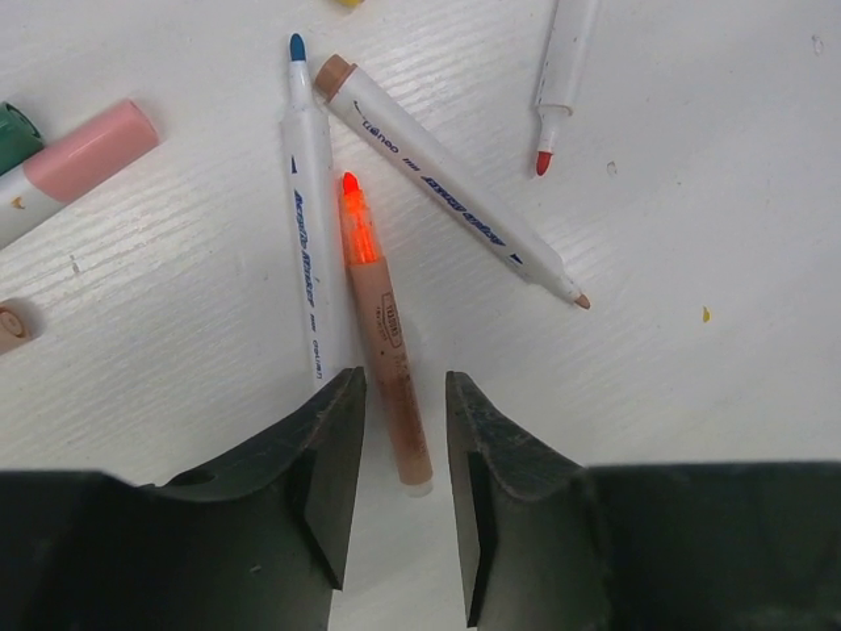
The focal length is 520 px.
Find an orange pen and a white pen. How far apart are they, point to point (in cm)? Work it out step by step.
Orange pen: at (363, 253), depth ≈ 15.1 cm
White pen: at (305, 128), depth ≈ 14.0 cm
Gap across the image ≈ 3.6 cm
Depth gap = 15.1 - 14.0 = 1.1 cm
Distance = √(gap across the image² + depth gap²) = √(3.6² + 1.1²) = 3.8 cm
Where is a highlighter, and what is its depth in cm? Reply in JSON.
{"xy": [74, 164], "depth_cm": 12.7}
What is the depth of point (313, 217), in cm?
14.4
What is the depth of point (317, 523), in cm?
8.2
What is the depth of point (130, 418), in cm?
15.2
